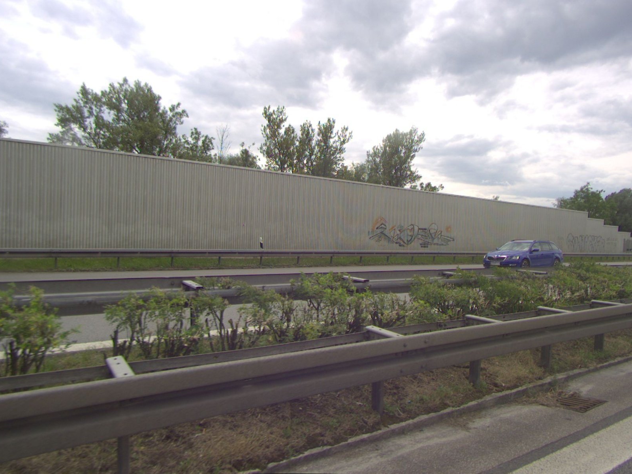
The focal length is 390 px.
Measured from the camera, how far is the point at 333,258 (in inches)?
807

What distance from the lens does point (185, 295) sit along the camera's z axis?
328 centimetres

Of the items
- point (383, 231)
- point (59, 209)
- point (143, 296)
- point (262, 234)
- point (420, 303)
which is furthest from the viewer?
point (383, 231)

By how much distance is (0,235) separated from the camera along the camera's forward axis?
1345 centimetres

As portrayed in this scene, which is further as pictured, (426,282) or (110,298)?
(426,282)

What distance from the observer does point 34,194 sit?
13956mm

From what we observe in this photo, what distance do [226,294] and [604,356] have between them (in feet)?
16.6

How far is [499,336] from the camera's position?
3.71 m

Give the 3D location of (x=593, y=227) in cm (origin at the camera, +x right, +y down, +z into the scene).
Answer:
(2832, -92, 4127)

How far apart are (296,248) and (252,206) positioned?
9.92 ft

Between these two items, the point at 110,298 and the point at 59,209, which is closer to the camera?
the point at 110,298

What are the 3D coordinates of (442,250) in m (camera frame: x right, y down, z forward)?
(7.85, 0.79, 24.69)

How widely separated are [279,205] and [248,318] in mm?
16807

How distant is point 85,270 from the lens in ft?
42.6

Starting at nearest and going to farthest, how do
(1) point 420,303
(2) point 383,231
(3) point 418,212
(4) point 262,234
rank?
1. (1) point 420,303
2. (4) point 262,234
3. (2) point 383,231
4. (3) point 418,212

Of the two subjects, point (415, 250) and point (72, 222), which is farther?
point (415, 250)

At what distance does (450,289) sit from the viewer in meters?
4.97

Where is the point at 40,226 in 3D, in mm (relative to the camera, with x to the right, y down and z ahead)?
(-10325, -396, 14119)

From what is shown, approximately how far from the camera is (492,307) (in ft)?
16.7

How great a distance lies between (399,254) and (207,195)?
1238cm

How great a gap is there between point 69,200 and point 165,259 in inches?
163

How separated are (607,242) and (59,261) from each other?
5054 cm

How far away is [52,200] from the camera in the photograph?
46.9ft
